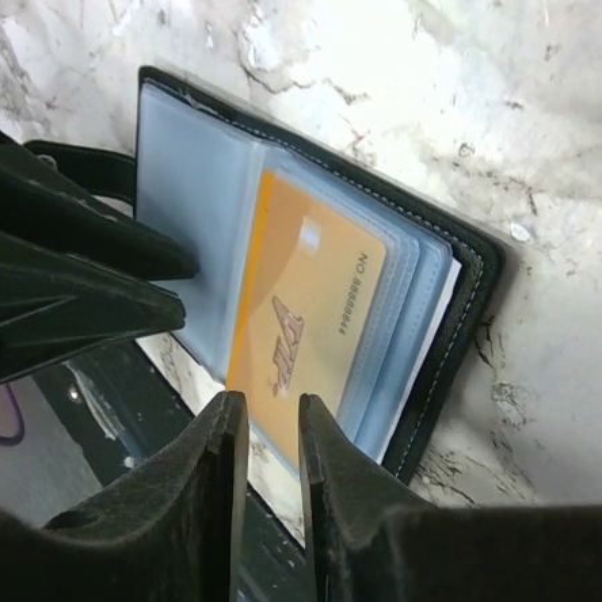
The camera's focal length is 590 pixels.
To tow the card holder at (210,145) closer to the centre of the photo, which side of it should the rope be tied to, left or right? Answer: right
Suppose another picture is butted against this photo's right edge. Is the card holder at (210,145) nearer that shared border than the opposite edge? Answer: no
